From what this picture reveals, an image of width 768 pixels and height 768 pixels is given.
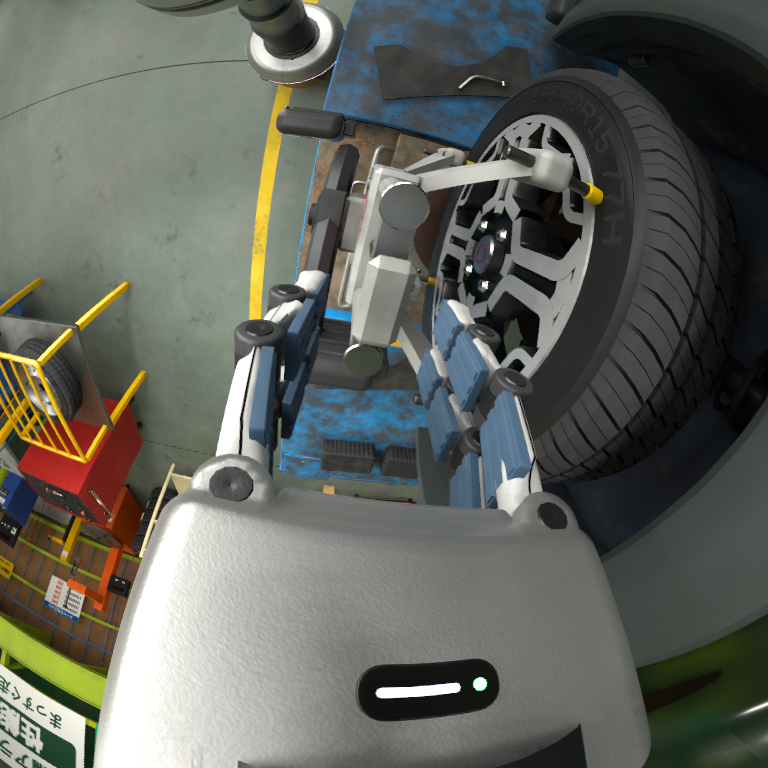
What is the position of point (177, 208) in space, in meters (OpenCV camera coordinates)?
(-1.080, -0.918, 1.325)

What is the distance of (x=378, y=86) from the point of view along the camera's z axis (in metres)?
0.464

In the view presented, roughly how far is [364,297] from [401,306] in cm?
2.3

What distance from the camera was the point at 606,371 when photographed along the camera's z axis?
19.8cm

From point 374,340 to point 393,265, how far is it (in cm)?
5.1

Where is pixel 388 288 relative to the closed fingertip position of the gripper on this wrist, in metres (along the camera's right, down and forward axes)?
(0.006, -0.040, 0.041)

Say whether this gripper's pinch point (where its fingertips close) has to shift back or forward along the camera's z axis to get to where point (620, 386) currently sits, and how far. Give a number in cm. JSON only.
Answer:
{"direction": "forward", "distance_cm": 4.3}

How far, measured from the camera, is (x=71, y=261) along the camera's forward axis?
135.9cm

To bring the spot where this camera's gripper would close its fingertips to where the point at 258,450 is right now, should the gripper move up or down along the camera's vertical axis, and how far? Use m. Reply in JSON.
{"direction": "down", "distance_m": 0.030}

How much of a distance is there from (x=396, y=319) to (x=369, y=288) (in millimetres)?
27

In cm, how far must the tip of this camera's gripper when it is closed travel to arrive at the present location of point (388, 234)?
9.4

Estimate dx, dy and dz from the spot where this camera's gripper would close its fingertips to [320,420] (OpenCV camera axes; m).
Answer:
(-0.197, 0.132, 0.880)

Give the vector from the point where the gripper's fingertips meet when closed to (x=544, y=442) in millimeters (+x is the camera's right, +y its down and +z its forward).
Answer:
(141, 66, 110)

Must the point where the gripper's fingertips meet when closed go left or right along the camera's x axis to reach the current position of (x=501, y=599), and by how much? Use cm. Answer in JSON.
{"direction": "right", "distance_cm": 2.1}

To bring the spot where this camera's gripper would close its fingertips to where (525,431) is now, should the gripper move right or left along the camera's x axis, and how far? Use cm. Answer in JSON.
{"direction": "right", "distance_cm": 4.1}

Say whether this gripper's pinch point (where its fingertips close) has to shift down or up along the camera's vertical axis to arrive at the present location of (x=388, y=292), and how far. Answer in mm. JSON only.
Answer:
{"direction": "up", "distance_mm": 38}

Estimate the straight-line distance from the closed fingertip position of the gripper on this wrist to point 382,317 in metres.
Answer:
0.059

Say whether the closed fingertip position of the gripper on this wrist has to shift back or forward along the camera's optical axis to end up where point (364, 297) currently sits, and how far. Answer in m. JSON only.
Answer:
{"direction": "forward", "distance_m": 0.048}

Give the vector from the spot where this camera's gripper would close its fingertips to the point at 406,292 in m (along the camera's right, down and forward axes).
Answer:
(0.017, -0.039, 0.046)

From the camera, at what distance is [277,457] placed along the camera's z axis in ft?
8.515
